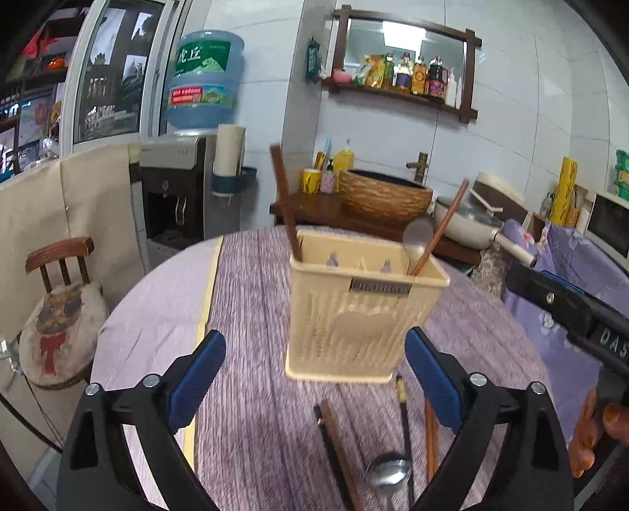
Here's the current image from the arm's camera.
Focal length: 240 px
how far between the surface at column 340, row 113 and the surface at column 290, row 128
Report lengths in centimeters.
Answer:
about 37.0 cm
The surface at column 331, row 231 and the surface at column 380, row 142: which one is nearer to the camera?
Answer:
the surface at column 331, row 231
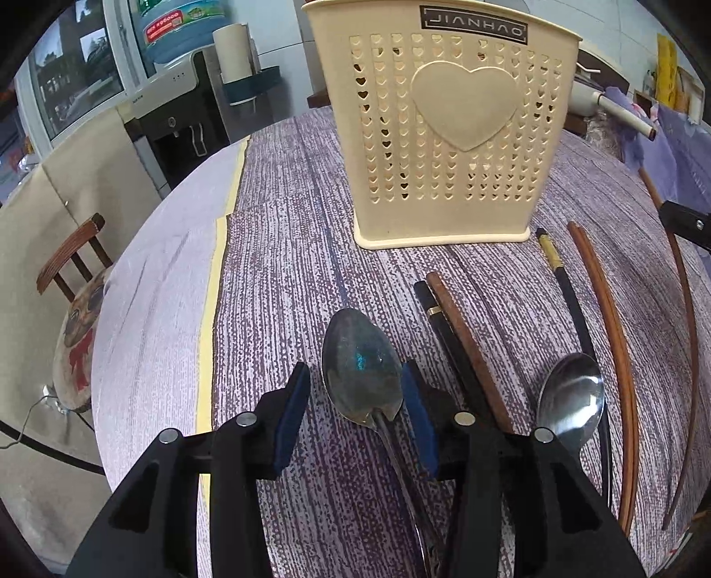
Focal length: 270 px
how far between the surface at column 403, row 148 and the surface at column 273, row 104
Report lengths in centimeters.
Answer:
about 84.0 cm
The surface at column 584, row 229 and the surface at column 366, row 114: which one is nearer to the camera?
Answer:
the surface at column 366, row 114
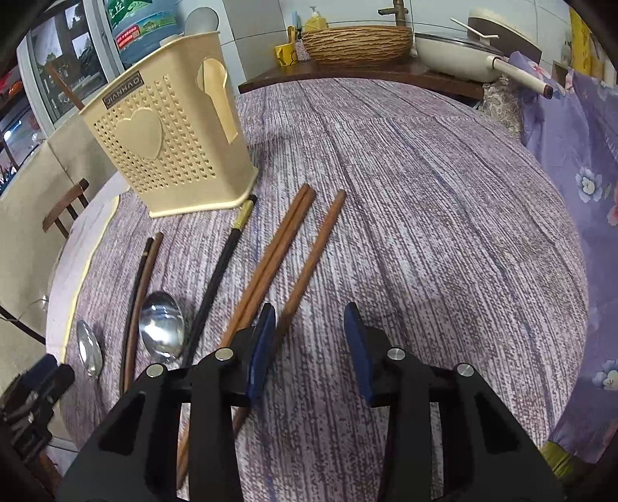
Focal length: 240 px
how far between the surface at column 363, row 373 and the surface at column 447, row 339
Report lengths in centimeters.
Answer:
about 7.1 cm
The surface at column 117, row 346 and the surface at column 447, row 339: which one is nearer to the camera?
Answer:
the surface at column 447, row 339
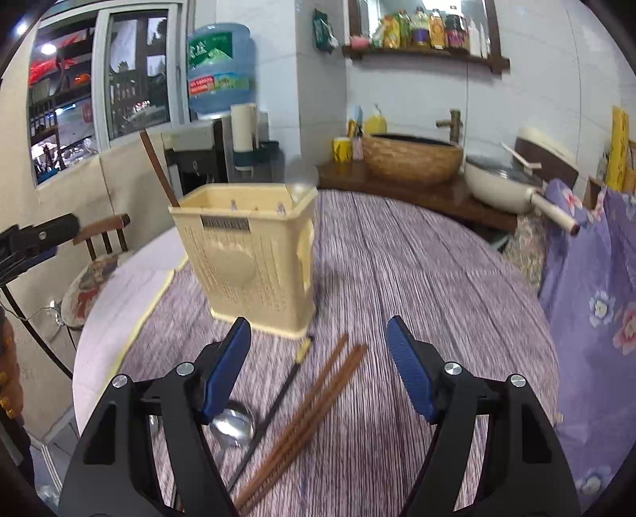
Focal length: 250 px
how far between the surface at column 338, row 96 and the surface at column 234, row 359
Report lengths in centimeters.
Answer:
about 118.7 cm
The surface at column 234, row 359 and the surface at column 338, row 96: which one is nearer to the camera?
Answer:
the surface at column 234, row 359
